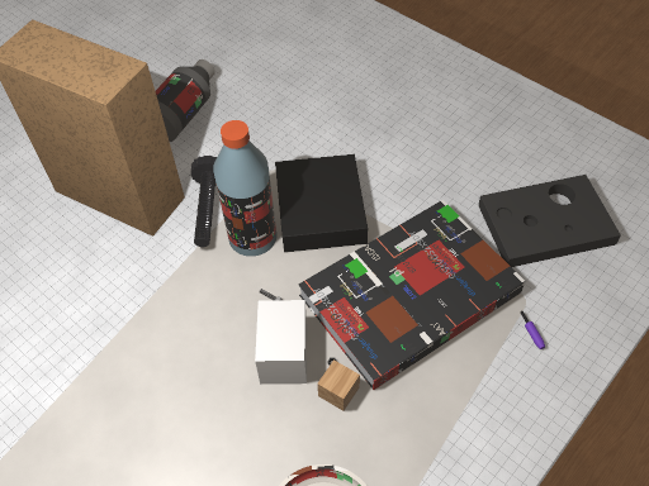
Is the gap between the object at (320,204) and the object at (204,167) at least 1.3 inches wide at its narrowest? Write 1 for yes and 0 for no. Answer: 1
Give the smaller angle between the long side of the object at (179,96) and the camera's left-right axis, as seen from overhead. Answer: ~63 deg.
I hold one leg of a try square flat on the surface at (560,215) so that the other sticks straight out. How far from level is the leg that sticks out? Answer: ~90 deg.
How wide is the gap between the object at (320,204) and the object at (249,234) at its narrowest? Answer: ~0.3 inches.
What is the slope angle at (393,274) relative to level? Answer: ~0 deg.
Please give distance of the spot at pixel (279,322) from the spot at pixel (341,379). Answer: ~3.6 inches.
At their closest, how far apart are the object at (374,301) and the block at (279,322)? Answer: ~0.6 inches.
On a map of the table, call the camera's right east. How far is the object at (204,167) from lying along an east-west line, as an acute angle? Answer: ~90 deg.
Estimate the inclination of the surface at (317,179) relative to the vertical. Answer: ~90 deg.
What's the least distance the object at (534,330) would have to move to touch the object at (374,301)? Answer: ~0.8 inches.
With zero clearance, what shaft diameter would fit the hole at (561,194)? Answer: ~1.3 inches.
